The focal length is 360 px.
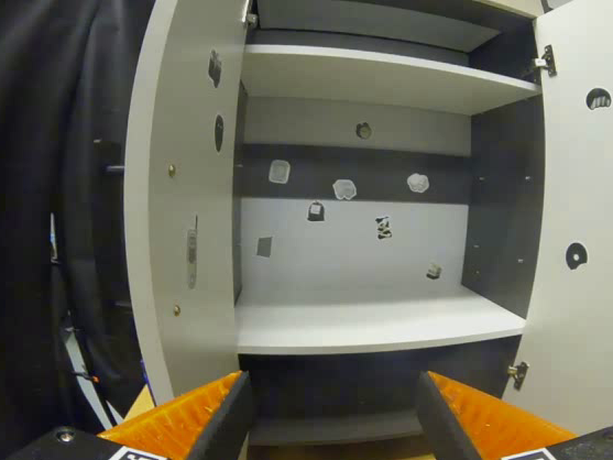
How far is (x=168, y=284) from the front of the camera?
19.6 cm

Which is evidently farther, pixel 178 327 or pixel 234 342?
pixel 234 342

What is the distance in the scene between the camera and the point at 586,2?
26.5 cm

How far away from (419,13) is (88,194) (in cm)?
78.6

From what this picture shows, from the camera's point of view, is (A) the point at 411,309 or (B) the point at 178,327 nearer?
(B) the point at 178,327

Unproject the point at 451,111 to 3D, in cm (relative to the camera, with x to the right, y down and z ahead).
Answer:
(31.1, -29.4, 67.8)

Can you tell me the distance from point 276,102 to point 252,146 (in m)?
0.113

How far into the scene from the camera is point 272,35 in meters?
0.630

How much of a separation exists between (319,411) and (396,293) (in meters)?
0.296

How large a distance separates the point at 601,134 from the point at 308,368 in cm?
69.9

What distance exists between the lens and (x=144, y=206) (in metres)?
0.165

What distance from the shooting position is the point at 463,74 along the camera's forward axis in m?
0.440

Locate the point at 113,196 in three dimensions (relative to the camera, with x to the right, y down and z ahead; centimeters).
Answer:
(-43.3, -8.3, 70.3)

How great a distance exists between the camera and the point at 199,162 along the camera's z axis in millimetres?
254

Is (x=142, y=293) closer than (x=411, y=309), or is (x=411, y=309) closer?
(x=142, y=293)

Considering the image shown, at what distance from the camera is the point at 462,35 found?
0.569 meters

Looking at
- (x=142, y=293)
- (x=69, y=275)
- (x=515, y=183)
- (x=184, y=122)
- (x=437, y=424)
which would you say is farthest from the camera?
(x=69, y=275)

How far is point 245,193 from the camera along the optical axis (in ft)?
2.196

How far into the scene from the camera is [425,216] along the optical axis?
0.711 metres

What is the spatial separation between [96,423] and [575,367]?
106.5cm

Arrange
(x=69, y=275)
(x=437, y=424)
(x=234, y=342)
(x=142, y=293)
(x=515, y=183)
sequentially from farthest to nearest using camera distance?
1. (x=69, y=275)
2. (x=515, y=183)
3. (x=234, y=342)
4. (x=142, y=293)
5. (x=437, y=424)

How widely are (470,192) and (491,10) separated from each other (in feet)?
1.437

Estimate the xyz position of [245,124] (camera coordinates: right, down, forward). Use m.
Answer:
(-0.122, -0.233, 0.657)
